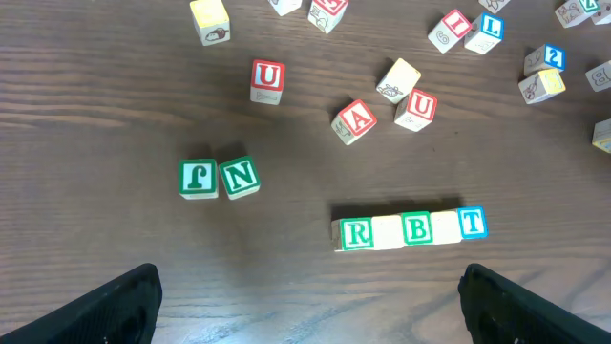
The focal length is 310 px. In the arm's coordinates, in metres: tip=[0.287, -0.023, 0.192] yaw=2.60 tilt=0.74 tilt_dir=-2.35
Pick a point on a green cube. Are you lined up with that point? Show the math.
Green cube: pixel (198, 176)
Where the gripper would land, going straight down: (261, 263)
Gap right in the picture ≈ -0.059 m
Gap up in the picture ≈ 0.072 m
Picture right, in the arm's axes = (cos(yaw), sin(yaw)) = (cos(2.60), sin(2.60)) = (-0.857, 0.516)
Picture up, in the arm's axes = (-sin(yaw), cos(yaw)) = (-0.516, -0.857)
Move = gap right * picture right + gap up * picture up = -0.059 * (-0.857, 0.516) + 0.072 * (-0.516, -0.857) = (0.013, -0.092) m
New position = tip + move = (0.287, -0.023) + (0.013, -0.092) = (0.300, -0.115) m
Length of the move = sqrt(0.013^2 + (-0.092)^2) = 0.093 m
Lined up (within 0.02 m)? 0.093 >= 0.02, so no
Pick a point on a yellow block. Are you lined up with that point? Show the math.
Yellow block: pixel (555, 86)
Where the gripper would land, going straight down: (261, 263)
Gap right in the picture ≈ 0.330 m
Gap up in the picture ≈ 0.201 m
Picture right, in the arm's axes = (cos(yaw), sin(yaw)) = (cos(2.60), sin(2.60)) = (-0.857, 0.516)
Picture up, in the arm's axes = (-sin(yaw), cos(yaw)) = (-0.516, -0.857)
Move = gap right * picture right + gap up * picture up = 0.330 * (-0.857, 0.516) + 0.201 * (-0.516, -0.857) = (-0.387, -0.002) m
New position = tip + move = (0.287, -0.023) + (-0.387, -0.002) = (-0.100, -0.025) m
Length of the move = sqrt((-0.387)^2 + (-0.002)^2) = 0.387 m
Lined up (within 0.02 m)? 0.387 >= 0.02, so no
